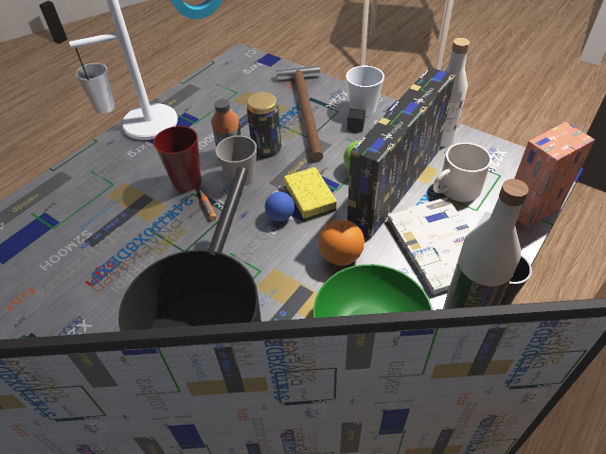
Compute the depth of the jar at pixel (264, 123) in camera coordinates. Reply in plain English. It's roughly 105.6 centimetres from the lens.
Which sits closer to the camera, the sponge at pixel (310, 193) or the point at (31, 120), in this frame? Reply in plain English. The sponge at pixel (310, 193) sits closer.
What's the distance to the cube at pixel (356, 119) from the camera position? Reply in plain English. Estimated at 115.1 centimetres.
